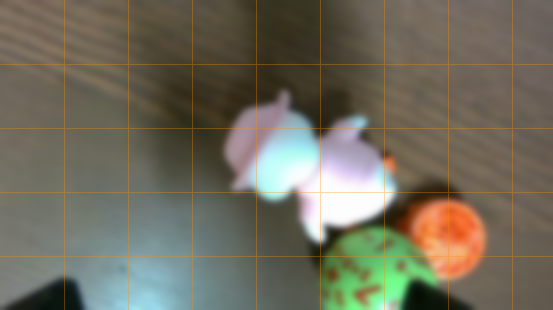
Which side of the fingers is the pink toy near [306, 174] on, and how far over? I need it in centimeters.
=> right: 4.0 cm
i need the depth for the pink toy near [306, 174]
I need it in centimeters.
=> 18.8 cm
